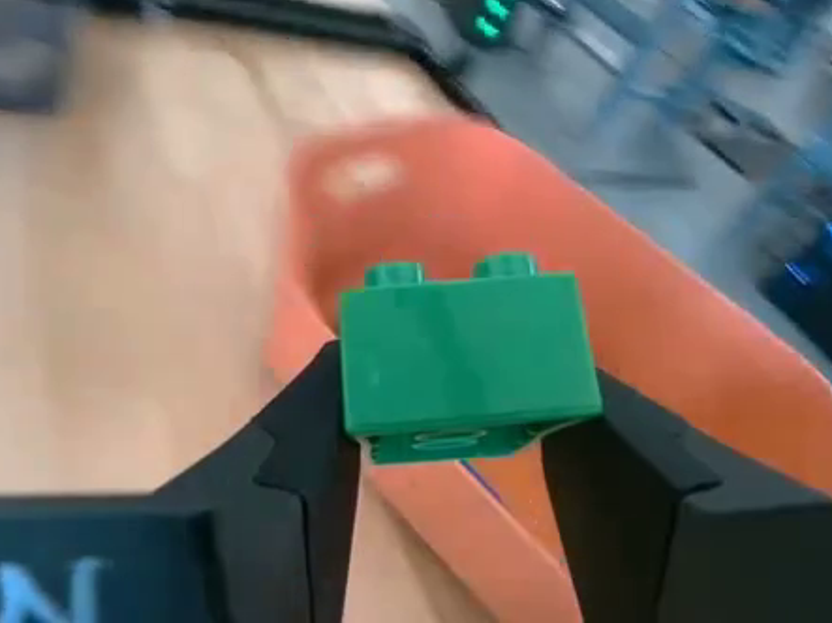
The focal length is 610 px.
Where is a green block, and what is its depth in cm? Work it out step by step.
Location: (472, 361)
Edge pixels: (341, 369), (589, 346)
Size in the image = √((589 - 341)² + (369 - 346)²) = 249 px
Actual size ≈ 3.2 cm
Depth = focal length · actual size / size in the image = 610 · 3.2 / 249 = 7.8 cm
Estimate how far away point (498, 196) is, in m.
0.376
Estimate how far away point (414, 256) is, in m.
0.383
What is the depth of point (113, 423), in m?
0.285
